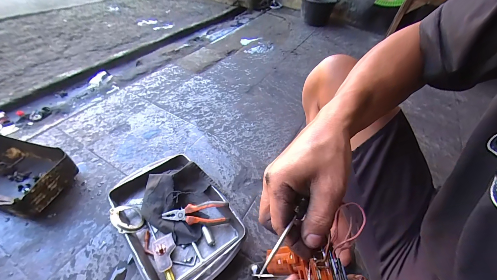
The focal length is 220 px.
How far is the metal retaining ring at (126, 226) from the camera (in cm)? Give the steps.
Opposite edges: (110, 220), (144, 220)
Real size ≈ 9.0 cm
Apparent size = 144 − 110 = 34 px
Distance = focal length × real size ÷ apparent size = 220 × 9.0 ÷ 34 = 58.2 cm
